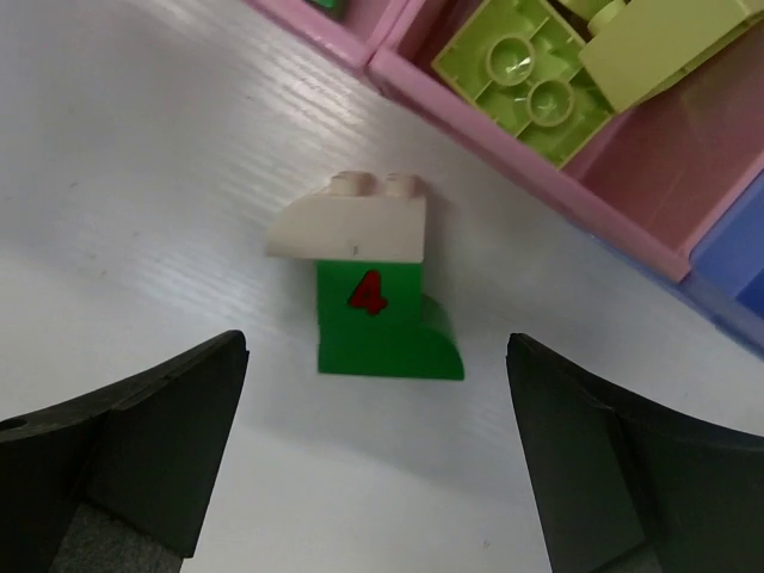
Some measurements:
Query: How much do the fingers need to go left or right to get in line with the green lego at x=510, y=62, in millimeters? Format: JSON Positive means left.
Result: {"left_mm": -38}
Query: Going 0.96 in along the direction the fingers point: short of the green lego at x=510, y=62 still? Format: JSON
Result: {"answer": true}
